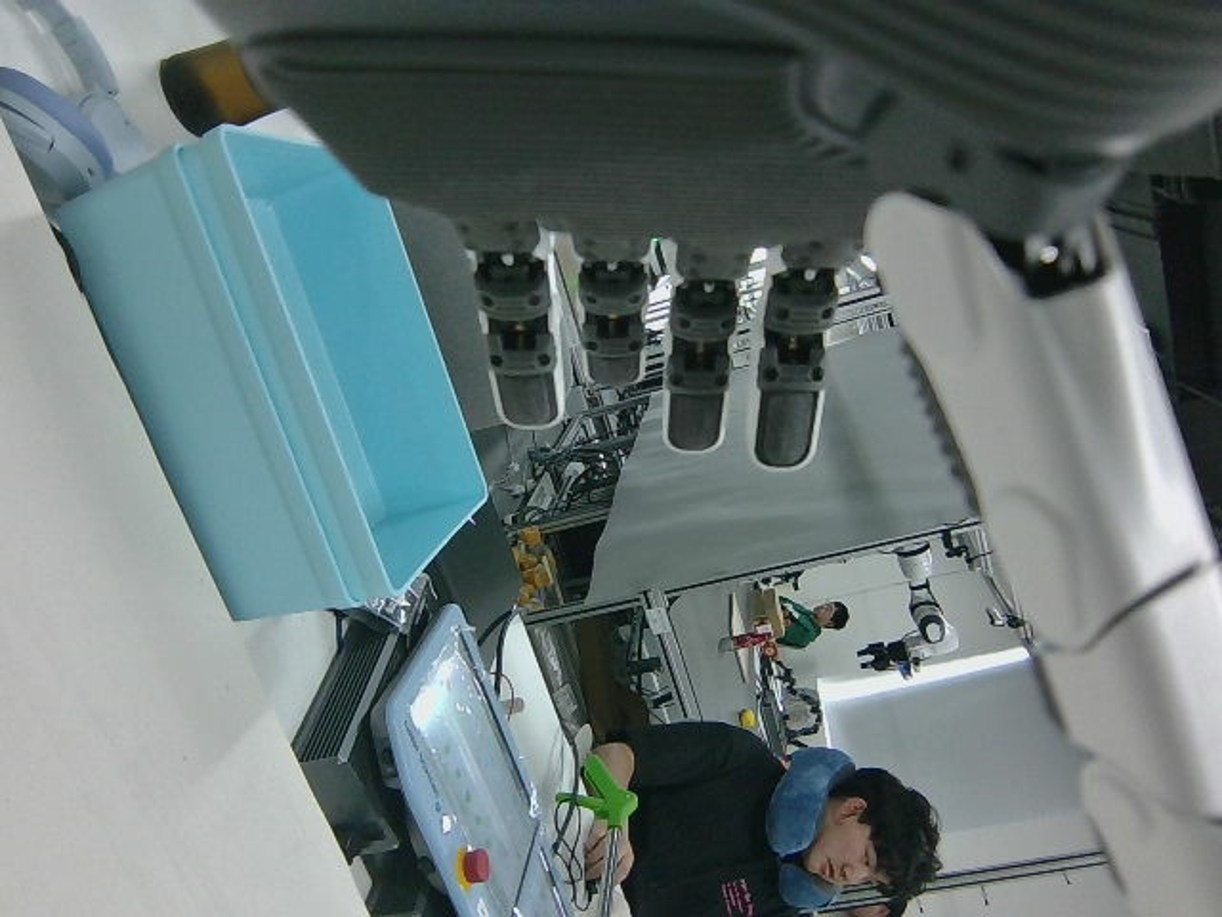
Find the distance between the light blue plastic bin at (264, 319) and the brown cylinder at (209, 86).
around 39.9 cm
